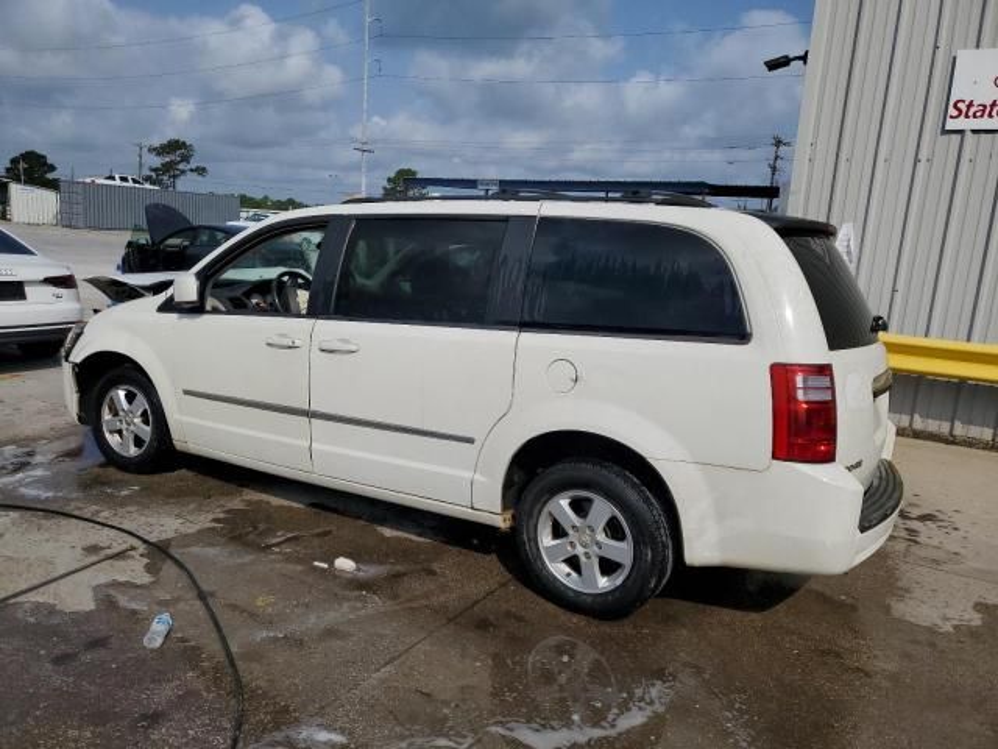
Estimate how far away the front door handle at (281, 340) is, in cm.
421.5
